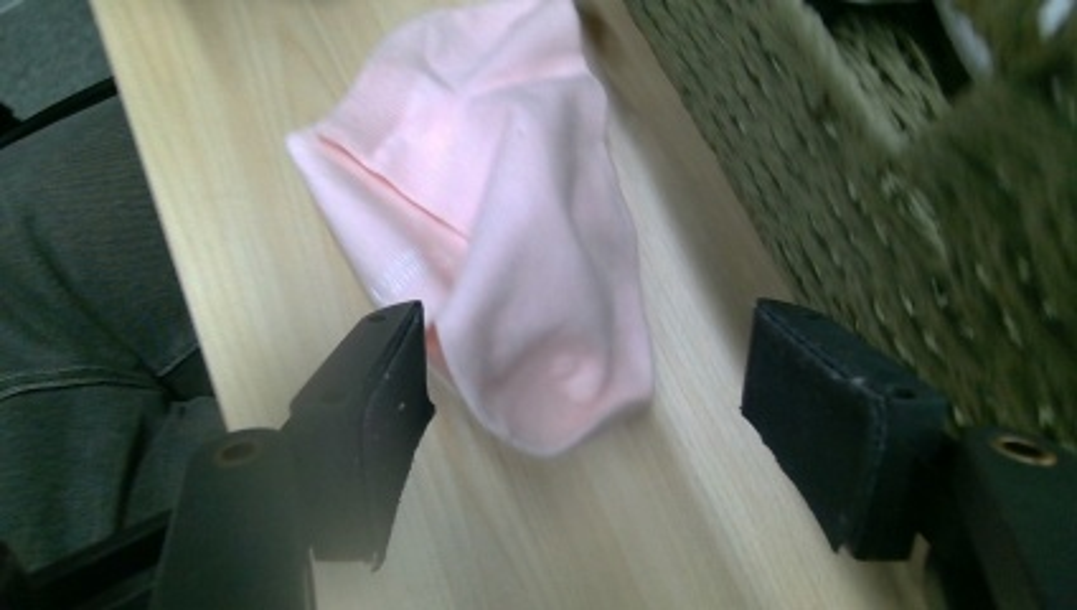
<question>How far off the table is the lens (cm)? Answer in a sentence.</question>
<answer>It's 18.2 cm up.</answer>
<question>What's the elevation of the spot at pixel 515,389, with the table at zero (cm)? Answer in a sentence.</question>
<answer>It's 1.5 cm up.</answer>
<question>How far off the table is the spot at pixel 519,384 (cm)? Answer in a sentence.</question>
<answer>It's 1.5 cm up.</answer>
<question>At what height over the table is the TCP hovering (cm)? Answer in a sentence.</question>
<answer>I'd estimate 7.0 cm.</answer>
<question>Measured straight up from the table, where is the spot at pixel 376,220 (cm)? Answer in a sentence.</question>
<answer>Its height is 1.9 cm.</answer>
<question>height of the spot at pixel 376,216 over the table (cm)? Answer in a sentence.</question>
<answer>It's 1.9 cm up.</answer>
